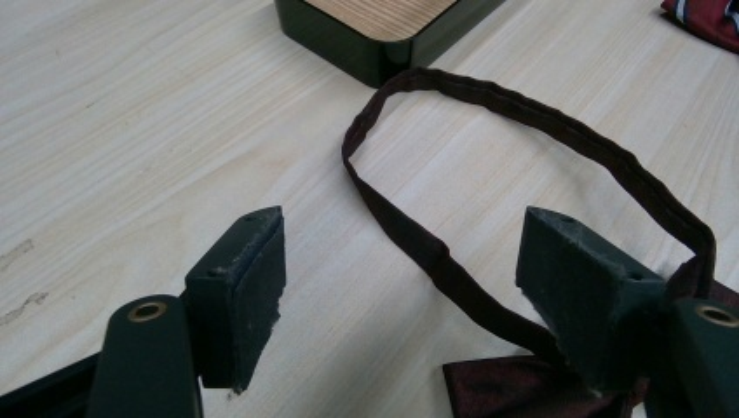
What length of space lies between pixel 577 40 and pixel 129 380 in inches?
10.61

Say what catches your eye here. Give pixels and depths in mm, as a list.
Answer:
- bow [523, 392]: 132 mm
- looped neck strap [454, 262]: 153 mm

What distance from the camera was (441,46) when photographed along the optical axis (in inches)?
8.32

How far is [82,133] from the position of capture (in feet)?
0.618

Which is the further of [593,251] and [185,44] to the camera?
[185,44]

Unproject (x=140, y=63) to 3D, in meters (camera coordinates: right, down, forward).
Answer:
(-0.130, -0.083, 0.212)

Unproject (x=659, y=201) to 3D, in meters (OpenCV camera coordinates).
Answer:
(0.128, -0.004, 0.166)

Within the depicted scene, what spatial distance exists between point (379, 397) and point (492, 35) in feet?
0.687

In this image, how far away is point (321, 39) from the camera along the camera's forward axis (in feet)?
0.671

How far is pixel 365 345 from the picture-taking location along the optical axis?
0.466 feet

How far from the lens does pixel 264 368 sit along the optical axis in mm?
138

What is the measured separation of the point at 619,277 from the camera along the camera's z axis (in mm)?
67

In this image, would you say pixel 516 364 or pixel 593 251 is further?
pixel 516 364

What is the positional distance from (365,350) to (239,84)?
154mm

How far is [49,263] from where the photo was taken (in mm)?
156

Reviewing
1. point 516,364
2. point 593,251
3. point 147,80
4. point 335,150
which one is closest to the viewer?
point 593,251

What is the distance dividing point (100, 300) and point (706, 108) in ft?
1.009

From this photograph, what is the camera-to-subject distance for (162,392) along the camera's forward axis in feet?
0.164
